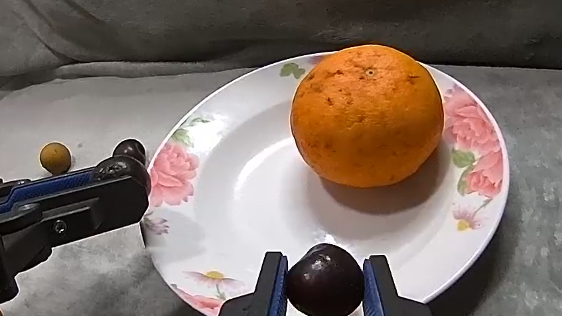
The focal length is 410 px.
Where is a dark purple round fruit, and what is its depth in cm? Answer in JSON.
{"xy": [326, 284], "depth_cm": 11.3}
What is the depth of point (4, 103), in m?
0.387
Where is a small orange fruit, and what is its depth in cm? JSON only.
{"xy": [367, 110], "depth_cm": 16.9}
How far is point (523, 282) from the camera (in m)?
0.156
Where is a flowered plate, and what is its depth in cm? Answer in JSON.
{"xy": [234, 191], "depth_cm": 21.7}
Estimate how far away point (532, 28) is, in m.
0.239
